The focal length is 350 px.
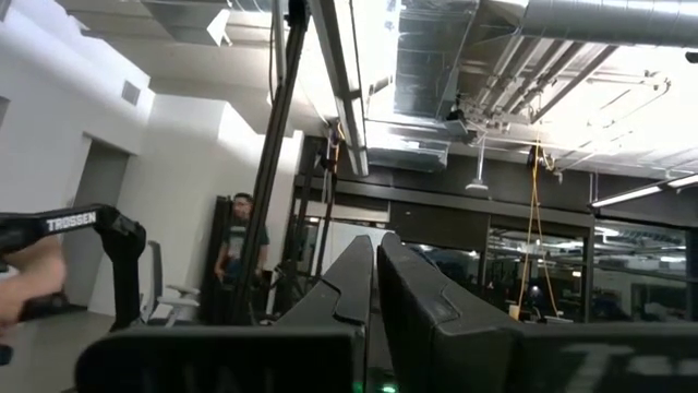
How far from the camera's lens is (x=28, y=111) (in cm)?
286.6

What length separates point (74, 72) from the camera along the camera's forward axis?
10.386ft

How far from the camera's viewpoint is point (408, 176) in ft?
14.797

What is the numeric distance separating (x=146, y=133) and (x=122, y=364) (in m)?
4.535

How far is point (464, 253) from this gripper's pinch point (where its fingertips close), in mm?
4396

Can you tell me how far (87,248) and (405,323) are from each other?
4650 mm

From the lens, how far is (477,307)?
64 mm

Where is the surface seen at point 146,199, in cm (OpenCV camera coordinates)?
(-212.9, 5.0, 375.7)

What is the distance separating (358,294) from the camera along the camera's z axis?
0.226 feet

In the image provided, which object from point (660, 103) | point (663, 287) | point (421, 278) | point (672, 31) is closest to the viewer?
point (421, 278)

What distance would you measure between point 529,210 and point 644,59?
7.188 ft

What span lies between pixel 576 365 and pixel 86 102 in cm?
418.9

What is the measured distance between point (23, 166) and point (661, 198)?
6.424 meters

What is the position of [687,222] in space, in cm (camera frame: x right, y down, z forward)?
(388.2, 31.5, 401.2)

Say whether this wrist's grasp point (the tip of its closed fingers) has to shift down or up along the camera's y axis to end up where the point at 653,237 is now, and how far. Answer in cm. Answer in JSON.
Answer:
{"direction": "down", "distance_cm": 47.4}

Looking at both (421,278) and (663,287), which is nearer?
(421,278)

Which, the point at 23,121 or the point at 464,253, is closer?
the point at 23,121

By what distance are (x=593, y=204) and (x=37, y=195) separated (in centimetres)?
566.3

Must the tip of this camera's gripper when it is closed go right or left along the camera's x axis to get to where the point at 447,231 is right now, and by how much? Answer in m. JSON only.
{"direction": "right", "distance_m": 1.209}

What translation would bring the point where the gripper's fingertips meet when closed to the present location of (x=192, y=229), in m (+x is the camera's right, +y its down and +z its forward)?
(-1.591, 0.341, 3.517)

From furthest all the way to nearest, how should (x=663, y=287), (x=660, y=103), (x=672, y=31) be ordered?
(x=663, y=287)
(x=660, y=103)
(x=672, y=31)

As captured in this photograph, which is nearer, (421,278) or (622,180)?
(421,278)

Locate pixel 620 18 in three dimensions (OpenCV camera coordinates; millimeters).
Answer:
(1260, -814, 1624)

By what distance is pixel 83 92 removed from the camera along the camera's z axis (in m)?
3.260

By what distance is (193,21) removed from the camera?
2.587 m

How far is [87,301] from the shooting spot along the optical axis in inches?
144.36

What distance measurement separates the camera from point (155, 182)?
378.8 centimetres
